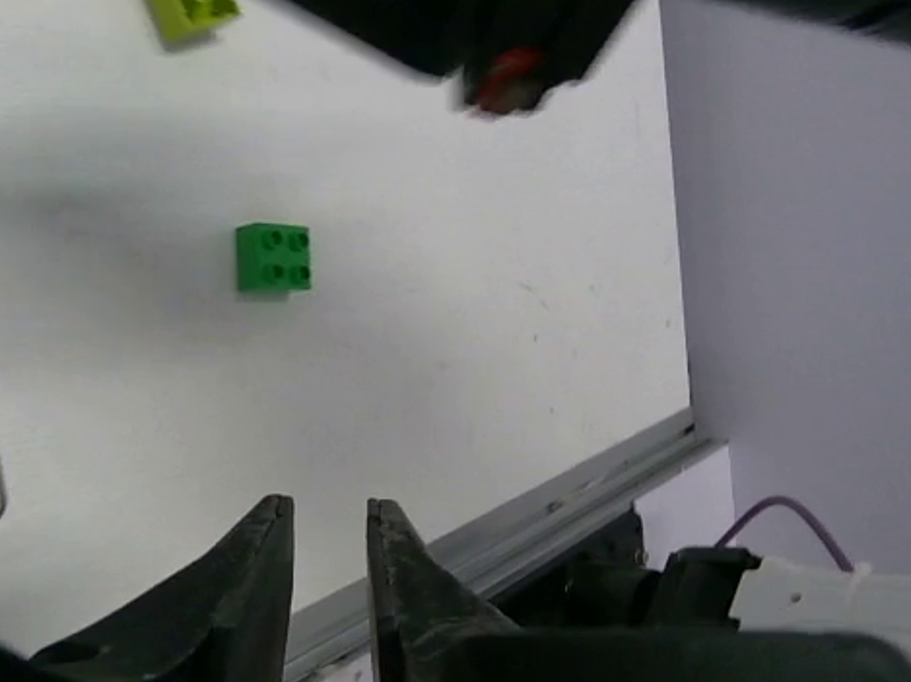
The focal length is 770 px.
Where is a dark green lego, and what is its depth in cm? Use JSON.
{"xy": [274, 251], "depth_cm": 36.8}
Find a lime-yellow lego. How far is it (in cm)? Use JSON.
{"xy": [191, 2], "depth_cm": 33.1}
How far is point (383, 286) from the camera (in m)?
0.44
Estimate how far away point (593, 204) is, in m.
0.59
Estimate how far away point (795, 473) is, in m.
0.73
